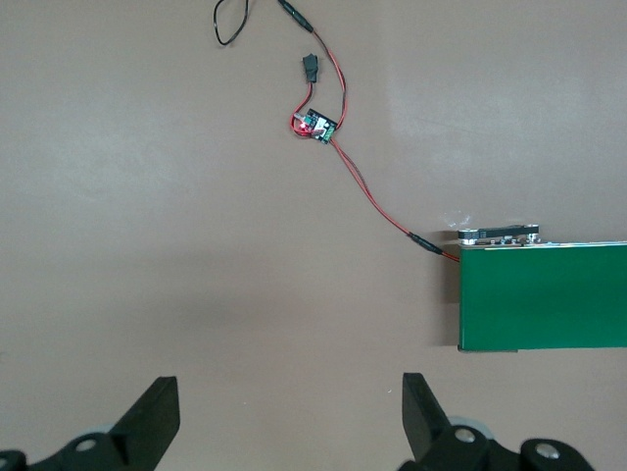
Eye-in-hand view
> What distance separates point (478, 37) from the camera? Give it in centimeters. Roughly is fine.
It's roughly 55 cm from the lens.
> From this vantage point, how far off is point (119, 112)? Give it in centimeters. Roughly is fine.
Roughly 59 cm.
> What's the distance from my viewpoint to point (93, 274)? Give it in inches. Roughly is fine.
Approximately 25 in.
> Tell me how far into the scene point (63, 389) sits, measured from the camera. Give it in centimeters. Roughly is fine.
About 67 cm.
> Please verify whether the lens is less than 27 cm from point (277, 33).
no
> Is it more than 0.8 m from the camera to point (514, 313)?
no
